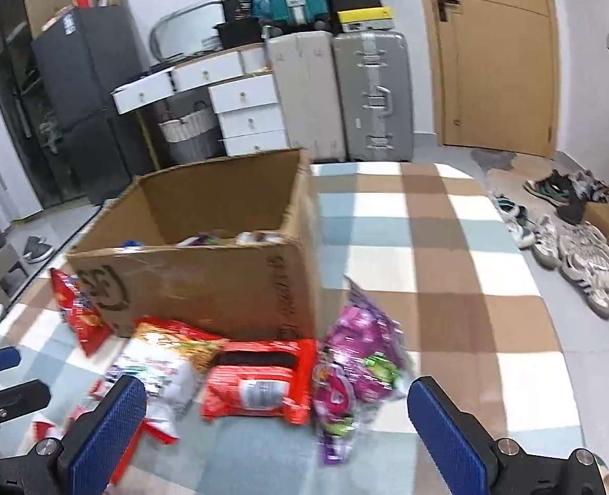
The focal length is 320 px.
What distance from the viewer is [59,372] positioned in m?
0.233

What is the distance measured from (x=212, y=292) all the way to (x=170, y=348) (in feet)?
0.161

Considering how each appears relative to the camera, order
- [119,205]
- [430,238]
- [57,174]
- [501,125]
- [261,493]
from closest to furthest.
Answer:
[261,493], [119,205], [430,238], [501,125], [57,174]

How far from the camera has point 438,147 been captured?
1.974 meters

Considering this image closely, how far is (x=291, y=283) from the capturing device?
191 mm

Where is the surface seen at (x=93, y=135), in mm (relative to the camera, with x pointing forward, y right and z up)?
(1732, -1404, 832)

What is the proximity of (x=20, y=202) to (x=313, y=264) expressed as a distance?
140.26 inches

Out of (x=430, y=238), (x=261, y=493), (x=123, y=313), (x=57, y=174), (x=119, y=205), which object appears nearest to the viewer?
(x=261, y=493)

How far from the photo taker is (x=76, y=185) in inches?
83.56

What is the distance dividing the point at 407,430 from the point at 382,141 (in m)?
1.566

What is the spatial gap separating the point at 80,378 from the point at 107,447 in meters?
0.234

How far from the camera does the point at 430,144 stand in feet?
6.609

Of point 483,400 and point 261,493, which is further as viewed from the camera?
point 483,400

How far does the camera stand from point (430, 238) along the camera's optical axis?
0.329m

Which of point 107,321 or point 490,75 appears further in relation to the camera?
point 490,75

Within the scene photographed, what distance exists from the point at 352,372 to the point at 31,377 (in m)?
0.337

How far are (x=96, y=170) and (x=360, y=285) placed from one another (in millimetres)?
2337

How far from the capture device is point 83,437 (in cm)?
5.6

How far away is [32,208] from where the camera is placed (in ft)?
7.573

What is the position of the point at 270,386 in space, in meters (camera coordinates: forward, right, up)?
(0.177, -0.020, -0.083)

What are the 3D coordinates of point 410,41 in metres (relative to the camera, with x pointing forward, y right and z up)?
(1.646, 0.698, 1.342)

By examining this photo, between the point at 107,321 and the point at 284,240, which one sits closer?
the point at 284,240

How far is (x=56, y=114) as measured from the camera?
1.651 m
